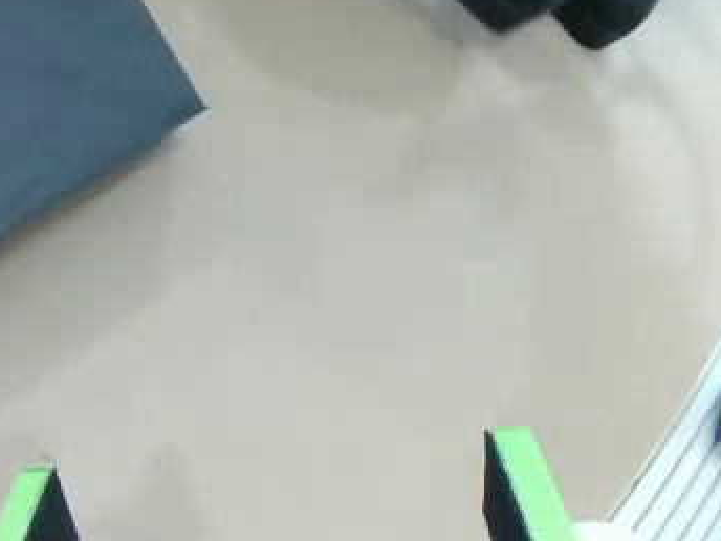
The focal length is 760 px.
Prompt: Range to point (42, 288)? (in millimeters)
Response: 410

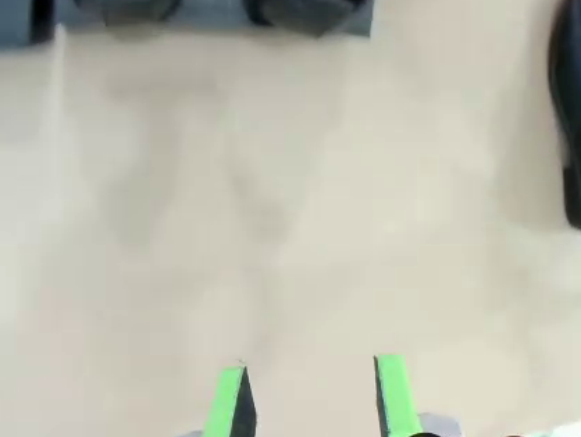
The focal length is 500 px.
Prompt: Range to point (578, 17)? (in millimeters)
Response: 409

